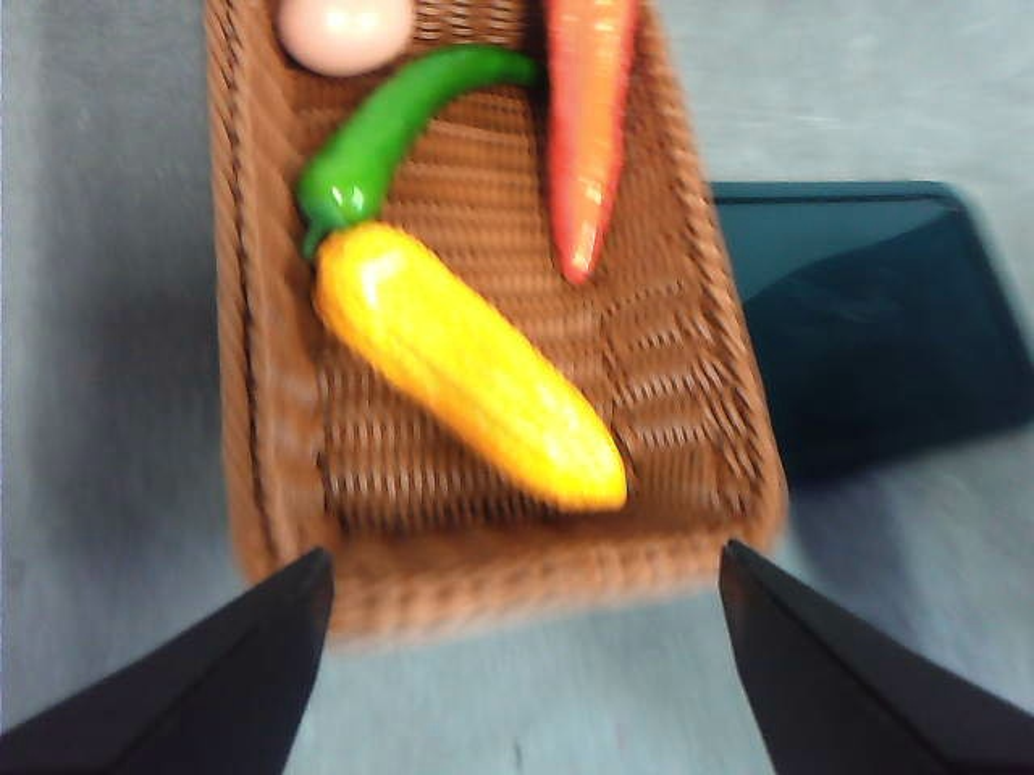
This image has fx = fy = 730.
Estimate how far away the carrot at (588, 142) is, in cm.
33.6
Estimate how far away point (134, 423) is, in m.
0.269
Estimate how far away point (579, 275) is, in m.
0.330
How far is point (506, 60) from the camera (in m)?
0.352
